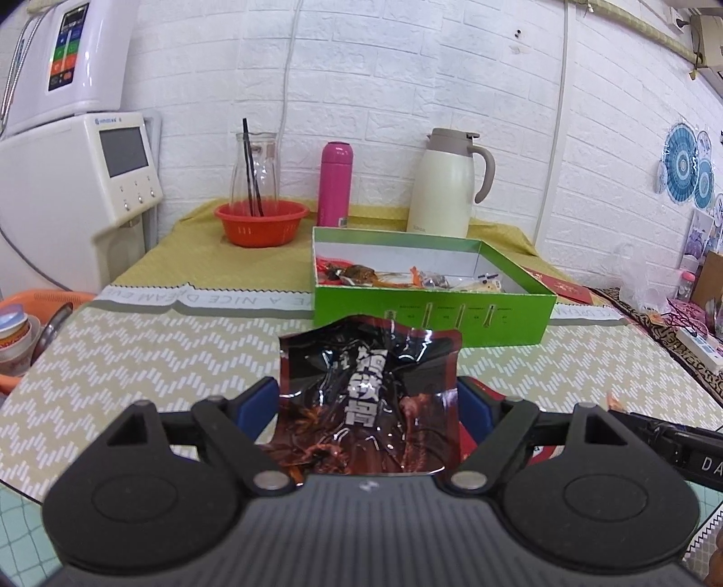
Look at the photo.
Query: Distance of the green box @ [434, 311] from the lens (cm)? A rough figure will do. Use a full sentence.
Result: The distance from the camera to the green box @ [434, 311] is 33 cm.
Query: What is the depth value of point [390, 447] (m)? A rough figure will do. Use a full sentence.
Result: In this image, the depth of point [390, 447] is roughly 0.13 m.
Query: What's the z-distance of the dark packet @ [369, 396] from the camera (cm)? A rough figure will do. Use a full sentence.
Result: The distance between the lens and the dark packet @ [369, 396] is 14 cm.
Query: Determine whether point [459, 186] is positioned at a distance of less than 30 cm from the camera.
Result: nope
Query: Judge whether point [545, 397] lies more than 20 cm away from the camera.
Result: yep
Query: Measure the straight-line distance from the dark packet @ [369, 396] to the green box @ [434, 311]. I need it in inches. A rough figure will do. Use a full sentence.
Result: A straight line from the dark packet @ [369, 396] to the green box @ [434, 311] would be 8 in long.
